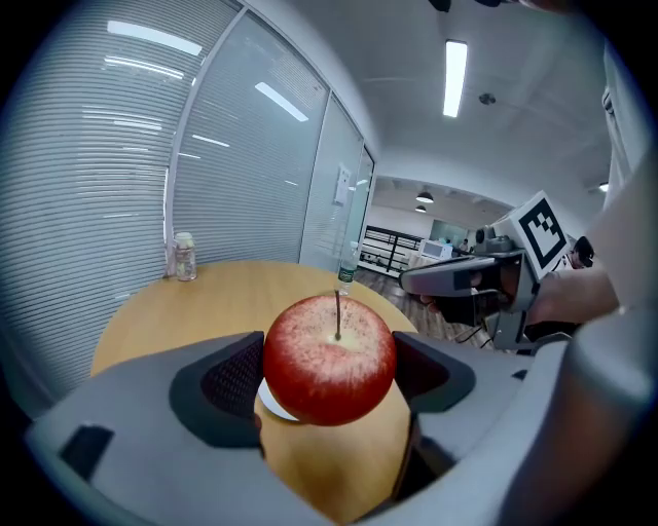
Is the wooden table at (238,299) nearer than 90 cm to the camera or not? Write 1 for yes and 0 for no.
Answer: 1
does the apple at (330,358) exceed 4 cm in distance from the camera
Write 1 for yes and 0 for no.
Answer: 1
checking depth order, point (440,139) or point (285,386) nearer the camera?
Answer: point (285,386)
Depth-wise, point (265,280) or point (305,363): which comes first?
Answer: point (305,363)
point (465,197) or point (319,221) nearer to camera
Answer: point (319,221)
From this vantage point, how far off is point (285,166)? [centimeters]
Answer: 100.2
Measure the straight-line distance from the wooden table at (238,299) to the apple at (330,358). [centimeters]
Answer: 49.8
